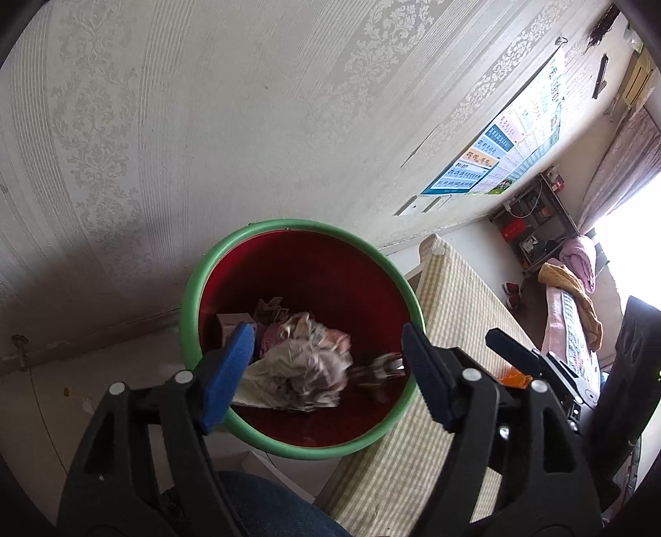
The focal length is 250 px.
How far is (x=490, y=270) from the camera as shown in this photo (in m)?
1.554

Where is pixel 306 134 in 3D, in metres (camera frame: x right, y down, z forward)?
(-0.026, -0.146, 0.276)

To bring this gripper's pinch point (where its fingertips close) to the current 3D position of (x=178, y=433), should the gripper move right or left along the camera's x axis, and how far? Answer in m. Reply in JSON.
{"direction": "left", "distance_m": 0.040}

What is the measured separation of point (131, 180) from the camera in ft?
0.626

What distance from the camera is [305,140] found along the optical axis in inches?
11.19

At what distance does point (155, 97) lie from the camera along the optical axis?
138mm

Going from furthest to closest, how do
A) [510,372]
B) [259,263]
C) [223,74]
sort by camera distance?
[510,372], [259,263], [223,74]

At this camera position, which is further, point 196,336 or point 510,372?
point 510,372

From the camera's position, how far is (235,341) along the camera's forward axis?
96 millimetres

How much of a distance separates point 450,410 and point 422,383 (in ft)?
0.067

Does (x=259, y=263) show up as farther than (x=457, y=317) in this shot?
No

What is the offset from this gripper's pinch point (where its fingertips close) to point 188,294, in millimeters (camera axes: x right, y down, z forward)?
(-108, -7, 42)

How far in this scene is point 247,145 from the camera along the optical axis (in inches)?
9.70

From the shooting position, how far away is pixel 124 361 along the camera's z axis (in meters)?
0.436

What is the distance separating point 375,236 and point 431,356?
71.1cm

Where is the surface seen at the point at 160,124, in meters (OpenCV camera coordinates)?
(-0.147, -0.117, 0.163)

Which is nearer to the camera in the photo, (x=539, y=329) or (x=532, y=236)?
(x=539, y=329)

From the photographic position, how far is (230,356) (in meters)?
0.087

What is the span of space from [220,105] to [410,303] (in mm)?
286

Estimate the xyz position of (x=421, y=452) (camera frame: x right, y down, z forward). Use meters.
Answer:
(0.108, 0.227, 0.218)

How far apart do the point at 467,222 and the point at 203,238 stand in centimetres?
170.0

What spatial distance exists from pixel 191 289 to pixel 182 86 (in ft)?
0.547

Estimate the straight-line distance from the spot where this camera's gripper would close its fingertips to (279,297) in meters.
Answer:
0.293

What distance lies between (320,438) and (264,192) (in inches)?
12.06

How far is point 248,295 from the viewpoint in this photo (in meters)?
0.365

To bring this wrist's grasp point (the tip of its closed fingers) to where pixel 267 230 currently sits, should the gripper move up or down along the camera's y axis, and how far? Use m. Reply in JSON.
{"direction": "up", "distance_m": 0.064}

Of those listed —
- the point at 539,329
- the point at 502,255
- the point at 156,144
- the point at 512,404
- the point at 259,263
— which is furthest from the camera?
the point at 502,255
